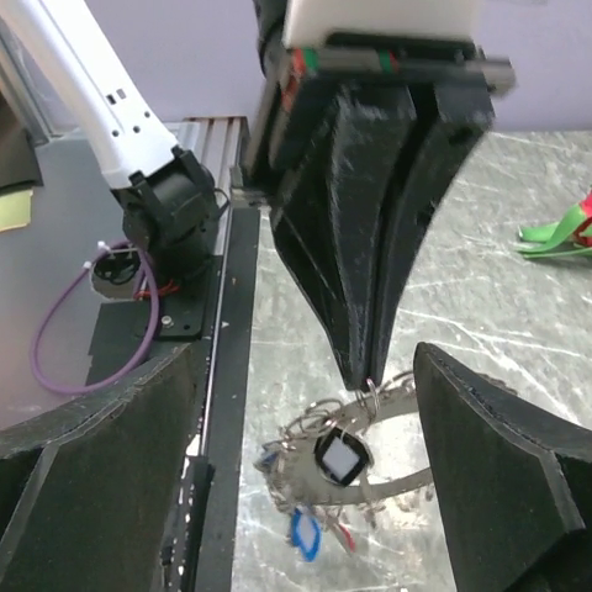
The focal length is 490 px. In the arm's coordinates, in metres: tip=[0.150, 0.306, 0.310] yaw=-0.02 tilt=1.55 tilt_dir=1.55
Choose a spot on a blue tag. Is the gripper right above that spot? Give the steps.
Blue tag: pixel (306, 530)
Spot straight below the gripper: (317, 554)
Error right in the picture ≈ -0.008 m
Error up in the picture ≈ 0.018 m
Picture right, in the arm's axes = (cos(yaw), sin(yaw)) = (cos(-0.02), sin(-0.02)) = (1.000, -0.020)
Picture up, in the arm's axes = (-sin(yaw), cos(yaw)) = (0.020, 1.000)
Move = error right · picture right + error up · picture up = -0.008 · (1.000, -0.020) + 0.018 · (0.020, 1.000) = (-0.008, 0.018) m
New position = tip + move = (0.150, 0.306) + (-0.008, 0.018) = (0.142, 0.324) m
Length of the move = √((-0.008)² + 0.018²) = 0.01970 m
Lined up (within 0.02 m)? 0.01970 < 0.02, so yes
